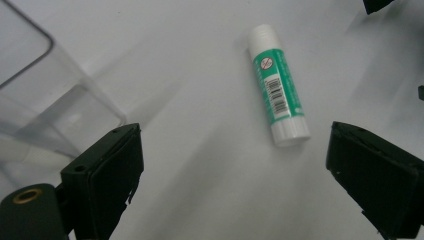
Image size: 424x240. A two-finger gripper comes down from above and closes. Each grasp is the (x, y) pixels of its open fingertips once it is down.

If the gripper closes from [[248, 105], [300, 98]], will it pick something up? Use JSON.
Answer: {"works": true}

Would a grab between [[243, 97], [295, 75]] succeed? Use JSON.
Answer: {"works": true}

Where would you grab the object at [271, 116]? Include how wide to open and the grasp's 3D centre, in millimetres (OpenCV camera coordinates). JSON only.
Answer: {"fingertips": [[243, 91], [297, 83]], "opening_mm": 45, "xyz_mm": [48, -26, 176]}

